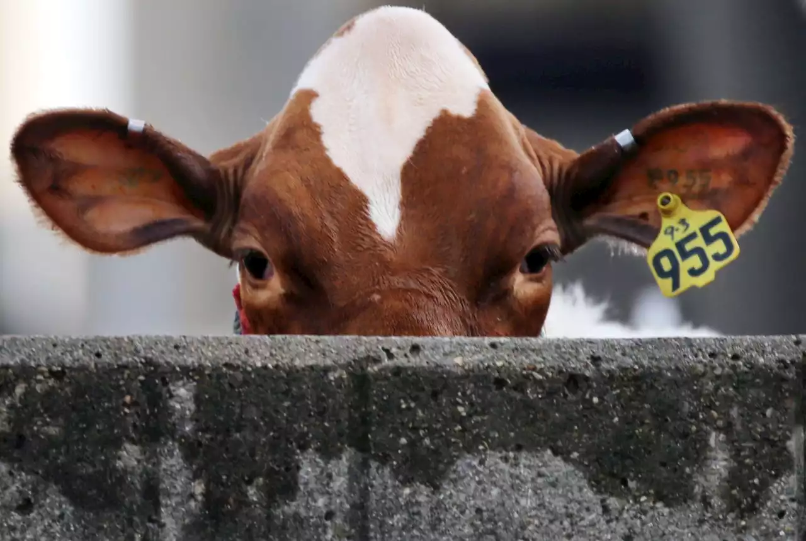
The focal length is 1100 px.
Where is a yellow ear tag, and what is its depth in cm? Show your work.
Pixel: (689, 246)
Edges: (674, 296), (699, 210)
Size in pixels = sqrt((699 - 674)^2 + (296 - 210)^2) = 90 px
Real size: about 6.5 cm
Distance from the camera = focal length * real size / size in pixels = 1100 * 6.5 / 90 = 79.4 cm
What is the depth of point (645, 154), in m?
0.998
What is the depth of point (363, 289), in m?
0.839
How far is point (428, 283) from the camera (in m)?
0.837
